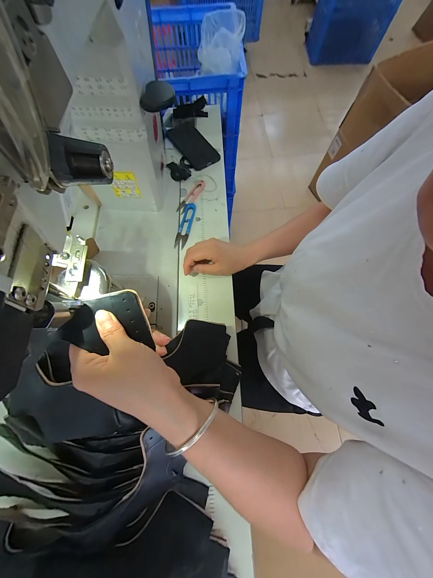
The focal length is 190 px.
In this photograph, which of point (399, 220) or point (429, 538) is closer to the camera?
point (429, 538)

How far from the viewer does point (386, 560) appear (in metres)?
0.147

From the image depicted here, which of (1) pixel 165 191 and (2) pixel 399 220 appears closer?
(2) pixel 399 220

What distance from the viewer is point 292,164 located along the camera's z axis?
1.582 m

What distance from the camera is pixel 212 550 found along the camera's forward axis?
0.259 meters

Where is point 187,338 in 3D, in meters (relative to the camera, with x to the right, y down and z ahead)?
(-0.050, 0.084, 0.331)

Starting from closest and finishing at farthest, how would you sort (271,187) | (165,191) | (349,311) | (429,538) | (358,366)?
(429,538), (358,366), (349,311), (165,191), (271,187)

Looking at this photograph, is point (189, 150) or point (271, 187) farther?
point (271, 187)

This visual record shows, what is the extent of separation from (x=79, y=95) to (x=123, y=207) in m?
0.208

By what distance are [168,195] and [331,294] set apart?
41.2cm

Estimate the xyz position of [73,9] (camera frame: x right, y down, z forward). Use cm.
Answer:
(-12.7, -24.7, 16.7)

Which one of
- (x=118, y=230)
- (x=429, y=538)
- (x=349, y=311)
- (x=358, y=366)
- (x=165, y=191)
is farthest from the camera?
(x=165, y=191)

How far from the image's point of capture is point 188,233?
43.6 cm

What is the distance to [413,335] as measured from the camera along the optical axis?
159 mm

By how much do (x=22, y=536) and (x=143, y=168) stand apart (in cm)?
56.4

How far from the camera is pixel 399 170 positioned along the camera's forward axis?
196mm

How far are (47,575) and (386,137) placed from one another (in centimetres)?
60.5

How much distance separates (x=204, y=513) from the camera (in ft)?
0.906

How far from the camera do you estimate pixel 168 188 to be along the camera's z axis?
467mm

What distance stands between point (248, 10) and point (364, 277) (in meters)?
2.375

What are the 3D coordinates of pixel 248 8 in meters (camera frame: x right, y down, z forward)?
(0.227, -2.073, 1.424)

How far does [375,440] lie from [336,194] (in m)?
0.301

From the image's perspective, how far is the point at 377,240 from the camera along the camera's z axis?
20.5 cm
